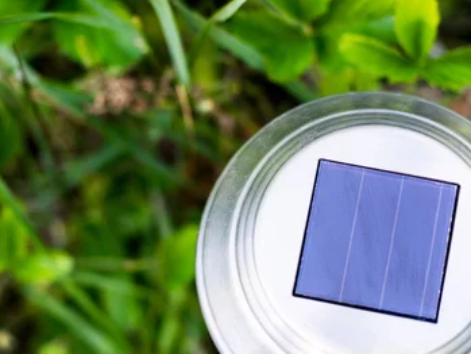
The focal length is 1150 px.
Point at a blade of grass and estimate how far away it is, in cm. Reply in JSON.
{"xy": [6, 191], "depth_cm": 39.5}
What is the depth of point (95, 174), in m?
0.48
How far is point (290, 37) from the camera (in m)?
0.37
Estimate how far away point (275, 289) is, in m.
0.31
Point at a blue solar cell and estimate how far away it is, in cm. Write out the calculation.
Position in the image: (377, 239)
Edge pixels: (308, 222), (447, 258)
Size in the image = sqrt((447 - 308)^2 + (258 - 222)^2) = 144 px
Actual size: about 3.9 cm
Depth = focal length * actual size / size in the image = 1150 * 3.9 / 144 = 31.1 cm
